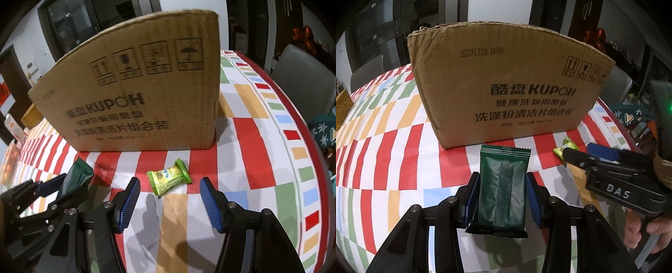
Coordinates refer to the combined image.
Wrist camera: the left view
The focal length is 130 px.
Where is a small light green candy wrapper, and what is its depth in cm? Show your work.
Pixel: (169, 179)
Edge pixels: (151, 185), (187, 170)
Span in the image = √((187 − 151)² + (185 − 170)²) = 39 px
Real span ≈ 4.4 cm
Distance = focal length × real span ÷ span in the image = 130 × 4.4 ÷ 39 = 14.7 cm
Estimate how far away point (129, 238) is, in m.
0.114
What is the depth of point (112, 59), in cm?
7.0
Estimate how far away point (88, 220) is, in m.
0.061
